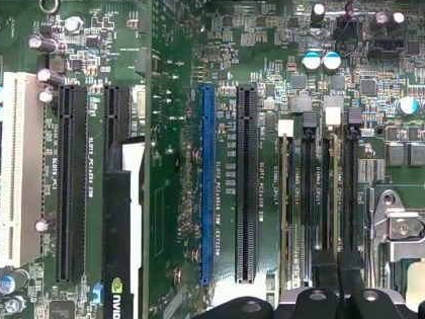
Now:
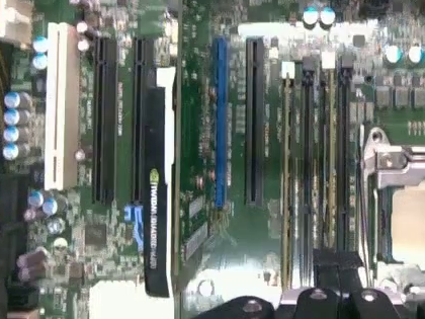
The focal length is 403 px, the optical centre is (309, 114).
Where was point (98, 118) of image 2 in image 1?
[63, 182]
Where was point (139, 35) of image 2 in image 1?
[112, 82]
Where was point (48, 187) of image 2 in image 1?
[2, 265]
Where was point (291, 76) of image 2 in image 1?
[289, 134]
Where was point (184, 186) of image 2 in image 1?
[155, 294]
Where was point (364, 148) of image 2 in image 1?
[375, 212]
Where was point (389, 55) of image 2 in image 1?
[403, 105]
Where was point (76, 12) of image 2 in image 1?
[39, 55]
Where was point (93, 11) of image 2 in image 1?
[59, 54]
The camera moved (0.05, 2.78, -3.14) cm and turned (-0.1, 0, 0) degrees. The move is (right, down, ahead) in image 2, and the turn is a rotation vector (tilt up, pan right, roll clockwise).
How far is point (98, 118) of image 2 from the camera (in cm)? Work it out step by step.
Same point in image 1: (63, 182)
Lens distortion: small
With the camera's turn undone = (63, 182) rotated by (0.1, 0, 0) degrees = (63, 181)
Parallax in y = 181 - 118 = 63 px
Pixels from centre = 181 - 114 = 67 px
Depth = (focal length · move down - pixels from centre · move ahead) / parallax = (403 · 2.78 - 67 · (-3.14)) / 63 = (1120.34 - (-210.38)) / 63 = 1330.72 / 63 = 21.1 cm
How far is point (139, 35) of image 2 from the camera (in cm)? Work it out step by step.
Same point in image 1: (112, 82)
Lens distortion: small
With the camera's turn undone = (112, 82) rotated by (0.1, 0, 0) degrees = (112, 81)
Parallax in y = 81 - 35 = 46 px
Pixels from centre = 81 - 114 = -33 px
Depth = (focal length · move down - pixels from centre · move ahead) / parallax = (403 · 2.78 - (-33) · (-3.14)) / 46 = (1120.34 - 103.62) / 46 = 1016.72 / 46 = 22.1 cm
